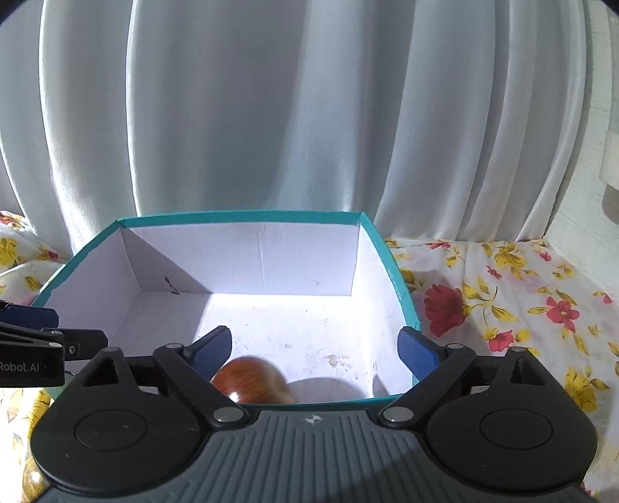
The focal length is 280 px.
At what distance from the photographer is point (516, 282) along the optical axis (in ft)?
1.17

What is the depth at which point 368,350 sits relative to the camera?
0.26 meters

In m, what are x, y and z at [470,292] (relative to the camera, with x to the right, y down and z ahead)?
(0.207, 0.041, 0.339)

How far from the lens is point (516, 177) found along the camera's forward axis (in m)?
0.39

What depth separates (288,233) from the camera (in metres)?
0.29

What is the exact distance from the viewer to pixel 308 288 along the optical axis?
0.33 metres

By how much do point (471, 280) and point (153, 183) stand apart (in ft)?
1.48

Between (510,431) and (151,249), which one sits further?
(151,249)

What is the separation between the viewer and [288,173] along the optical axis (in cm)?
36.9

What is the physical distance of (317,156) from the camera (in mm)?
355

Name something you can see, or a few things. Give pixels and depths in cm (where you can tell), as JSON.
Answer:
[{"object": "box", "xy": [240, 217], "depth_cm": 28.6}, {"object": "reddish-brown apple", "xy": [253, 381]}, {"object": "flowered cloth", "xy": [503, 302], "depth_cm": 31.9}, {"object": "curtain", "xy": [271, 116], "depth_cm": 32.2}]

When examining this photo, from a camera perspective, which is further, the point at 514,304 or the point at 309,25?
the point at 514,304

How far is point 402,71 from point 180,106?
0.28 meters

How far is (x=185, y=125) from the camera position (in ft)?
0.98

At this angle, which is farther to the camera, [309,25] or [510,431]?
[309,25]

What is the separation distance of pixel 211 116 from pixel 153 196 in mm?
132

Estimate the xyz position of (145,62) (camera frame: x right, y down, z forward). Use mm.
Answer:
(-192, -227, 231)

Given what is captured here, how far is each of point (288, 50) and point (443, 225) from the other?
34.6cm
